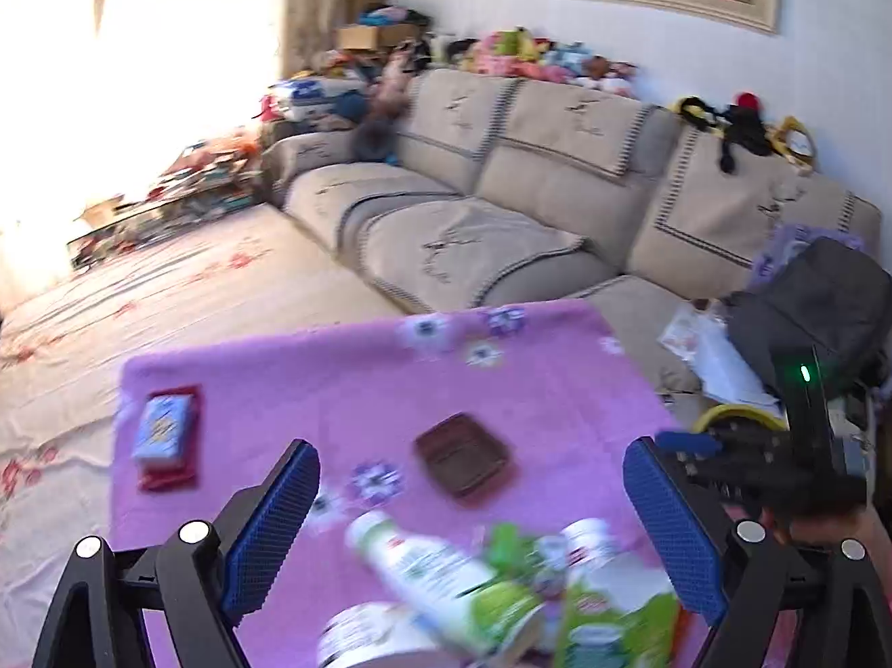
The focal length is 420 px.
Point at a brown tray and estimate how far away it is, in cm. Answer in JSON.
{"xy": [464, 455], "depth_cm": 35.9}
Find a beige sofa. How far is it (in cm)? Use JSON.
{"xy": [504, 215], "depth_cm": 146.2}
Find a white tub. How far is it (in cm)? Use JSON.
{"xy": [383, 655], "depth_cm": 17.1}
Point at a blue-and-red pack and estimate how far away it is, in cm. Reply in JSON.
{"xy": [162, 432], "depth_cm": 32.1}
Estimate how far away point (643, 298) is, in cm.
112.7
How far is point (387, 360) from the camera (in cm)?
46.9
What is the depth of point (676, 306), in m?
1.112
